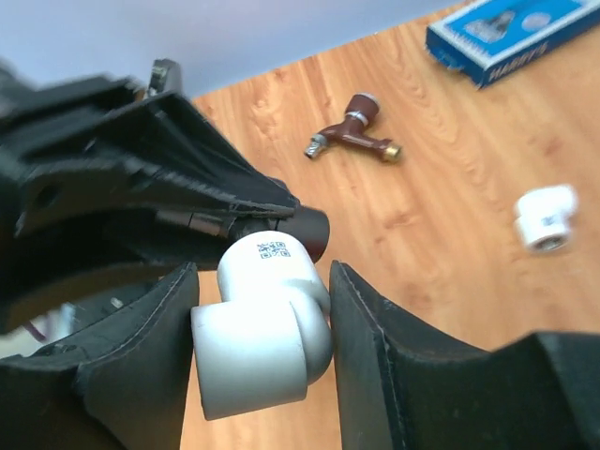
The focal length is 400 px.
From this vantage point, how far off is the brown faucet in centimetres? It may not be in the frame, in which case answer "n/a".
49.5 centimetres
